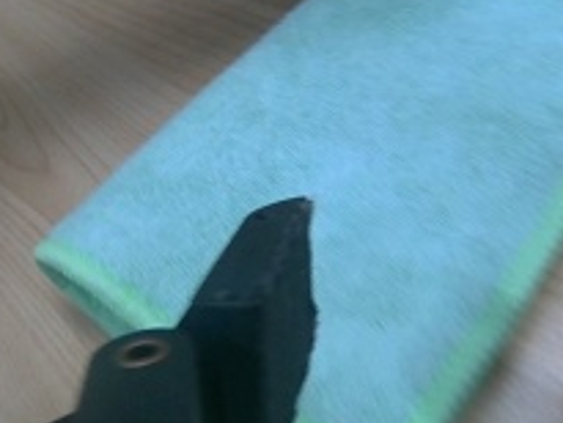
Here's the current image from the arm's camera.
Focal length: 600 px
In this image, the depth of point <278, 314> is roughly 77 mm.
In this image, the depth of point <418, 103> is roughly 175 mm.
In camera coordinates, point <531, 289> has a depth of 136 mm.
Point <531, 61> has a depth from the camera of 169 mm.
